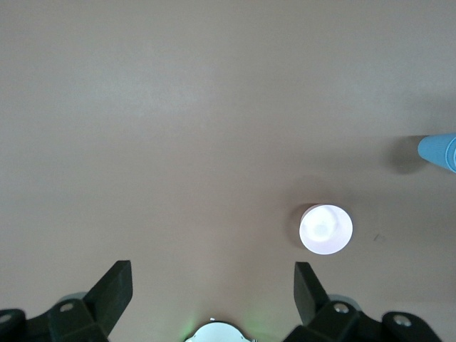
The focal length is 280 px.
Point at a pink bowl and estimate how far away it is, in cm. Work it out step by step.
Pixel: (325, 229)
Edge pixels: (298, 229), (353, 229)
Size in pixels = 353 - 298 = 55 px
Real size: about 12.4 cm
Depth = focal length * real size / size in pixels = 280 * 12.4 / 55 = 63.1 cm
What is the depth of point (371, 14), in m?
0.572
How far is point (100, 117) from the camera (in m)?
0.632
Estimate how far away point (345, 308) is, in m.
0.103
